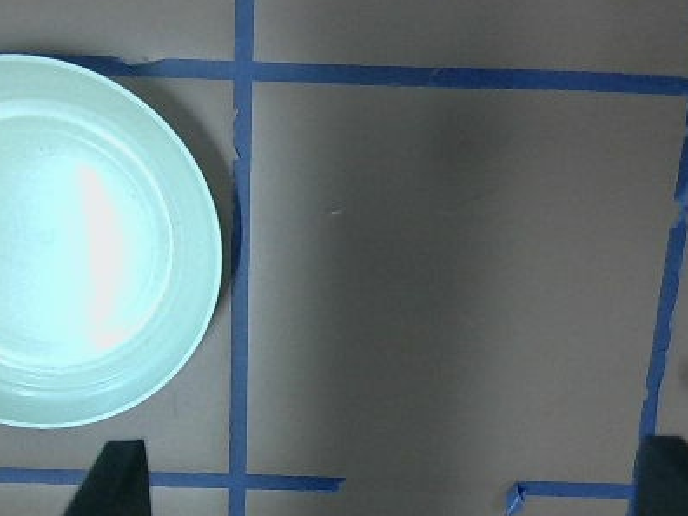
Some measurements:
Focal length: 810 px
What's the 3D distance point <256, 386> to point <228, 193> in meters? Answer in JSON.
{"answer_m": 0.11}
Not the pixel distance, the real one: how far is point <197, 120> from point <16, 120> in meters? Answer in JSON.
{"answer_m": 0.09}
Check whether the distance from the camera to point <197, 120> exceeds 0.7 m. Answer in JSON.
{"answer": false}
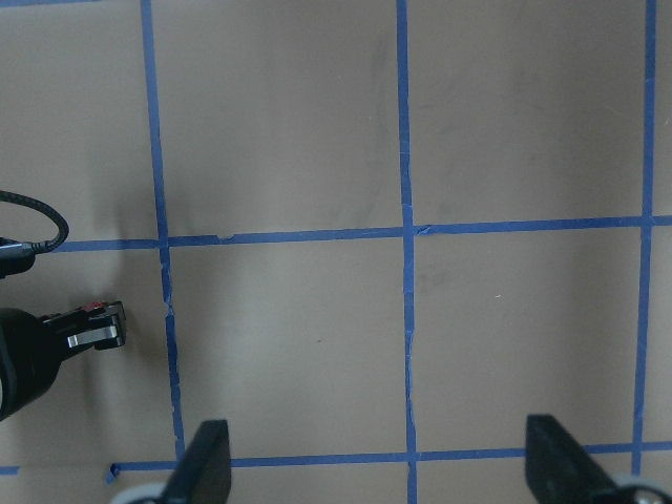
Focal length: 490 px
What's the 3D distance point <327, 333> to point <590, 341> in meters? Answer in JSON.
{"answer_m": 0.27}
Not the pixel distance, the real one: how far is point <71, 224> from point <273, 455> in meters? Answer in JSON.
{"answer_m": 0.31}
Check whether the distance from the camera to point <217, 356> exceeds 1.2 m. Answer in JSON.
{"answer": false}
